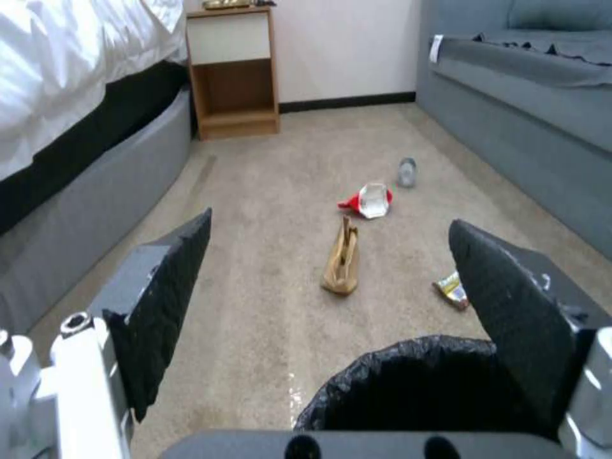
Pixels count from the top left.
the bin at (414,388) vs point (134,107), which is further away
point (134,107)
point (533,213) vs point (219,190), which is further away
point (219,190)
point (331,187) vs point (336,74), which is further away
point (336,74)
point (501,89) vs point (211,125), which is further away
point (211,125)
how far apart the bin at (414,388) and point (501,89)
Report lengths in m.
1.072 m
What is the distance between point (211,125) and point (134,107), measured point to point? Report lengths in m.
0.541 m
